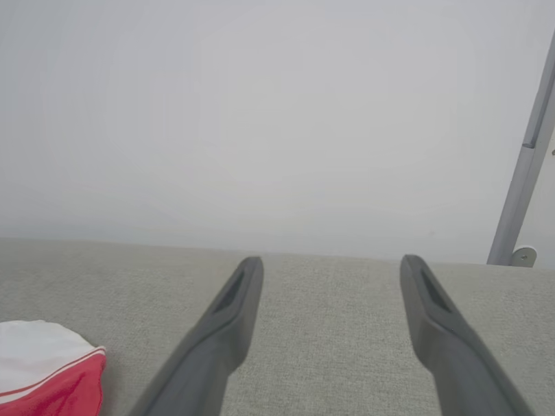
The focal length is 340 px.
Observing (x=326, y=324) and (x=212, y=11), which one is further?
(x=212, y=11)

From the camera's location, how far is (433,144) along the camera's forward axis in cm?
46.8

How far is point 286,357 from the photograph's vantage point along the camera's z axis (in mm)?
277

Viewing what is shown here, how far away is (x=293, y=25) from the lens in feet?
1.42

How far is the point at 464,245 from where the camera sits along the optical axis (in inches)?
21.17

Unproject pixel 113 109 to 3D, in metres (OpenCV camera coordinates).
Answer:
(-0.244, -0.148, 0.542)

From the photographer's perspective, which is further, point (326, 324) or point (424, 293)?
point (326, 324)

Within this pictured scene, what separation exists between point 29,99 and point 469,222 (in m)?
0.72

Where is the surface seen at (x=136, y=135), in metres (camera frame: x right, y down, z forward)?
(-0.215, -0.112, 0.557)

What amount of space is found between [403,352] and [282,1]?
0.42 m

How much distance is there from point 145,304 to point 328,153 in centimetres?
31.4

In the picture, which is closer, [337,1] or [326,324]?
[326,324]

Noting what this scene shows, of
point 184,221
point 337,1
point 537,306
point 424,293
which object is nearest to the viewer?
point 424,293

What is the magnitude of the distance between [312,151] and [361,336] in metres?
0.30

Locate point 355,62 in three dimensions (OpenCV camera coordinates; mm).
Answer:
(104, -192, 438)

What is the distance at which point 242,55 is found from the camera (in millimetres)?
465

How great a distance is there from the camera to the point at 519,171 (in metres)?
0.50

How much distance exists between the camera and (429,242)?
1.798 ft

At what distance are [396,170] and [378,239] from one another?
130mm

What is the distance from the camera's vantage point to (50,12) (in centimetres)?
49.0

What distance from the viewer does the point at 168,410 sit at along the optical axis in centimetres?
6.4

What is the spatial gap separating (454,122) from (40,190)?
2.311 ft

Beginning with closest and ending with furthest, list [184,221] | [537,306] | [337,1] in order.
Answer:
[537,306], [337,1], [184,221]
